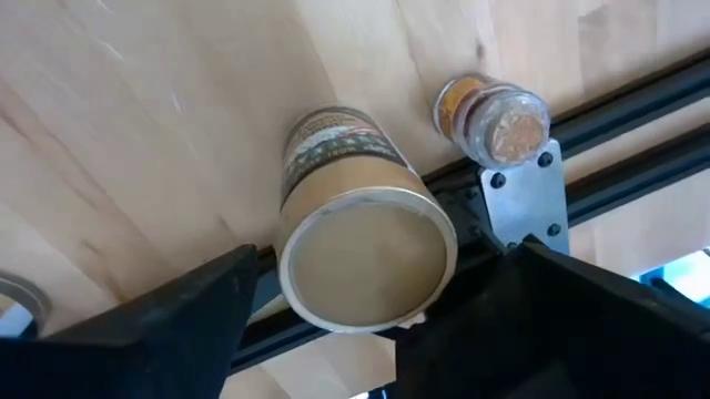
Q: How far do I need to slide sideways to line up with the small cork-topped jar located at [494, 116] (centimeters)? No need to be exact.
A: Right 5 cm
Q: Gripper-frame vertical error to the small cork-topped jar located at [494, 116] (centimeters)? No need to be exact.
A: Up 3 cm
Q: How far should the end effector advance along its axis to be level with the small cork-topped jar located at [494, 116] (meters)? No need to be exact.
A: 0.07 m
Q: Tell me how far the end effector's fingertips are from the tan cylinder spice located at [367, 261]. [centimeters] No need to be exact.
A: 1 cm
